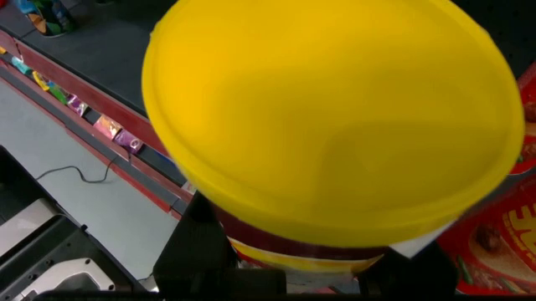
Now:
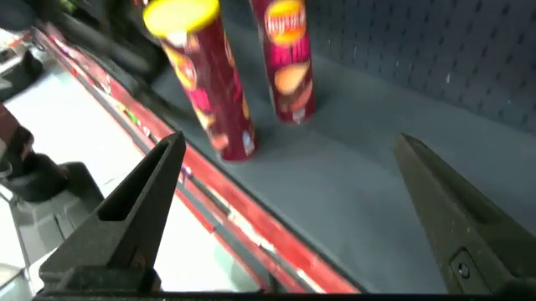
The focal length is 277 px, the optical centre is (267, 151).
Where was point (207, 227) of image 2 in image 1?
[164, 207]
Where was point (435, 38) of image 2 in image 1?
out of view
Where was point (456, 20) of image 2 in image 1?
out of view
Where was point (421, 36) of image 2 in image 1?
out of view
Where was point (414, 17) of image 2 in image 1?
out of view
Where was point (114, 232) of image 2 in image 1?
on the gripper
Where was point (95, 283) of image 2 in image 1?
on the gripper
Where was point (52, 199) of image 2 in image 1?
out of view
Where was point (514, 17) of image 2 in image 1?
out of view
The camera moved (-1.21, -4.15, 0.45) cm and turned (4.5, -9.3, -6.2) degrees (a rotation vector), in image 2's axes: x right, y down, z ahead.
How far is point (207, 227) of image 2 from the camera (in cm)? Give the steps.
Match in image 1: (164, 207)
Lens distortion: small
Without the rotation = (164, 207) rotated by (-4.5, 9.3, 6.2) degrees = (205, 218)
Parallax in y = 218 - 227 = -9 px, too small to triangulate
Depth by eye: about 126.1 cm
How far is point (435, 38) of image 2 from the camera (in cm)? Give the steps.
Match in image 1: out of view, so can't triangulate
Depth by eye: about 35.4 cm
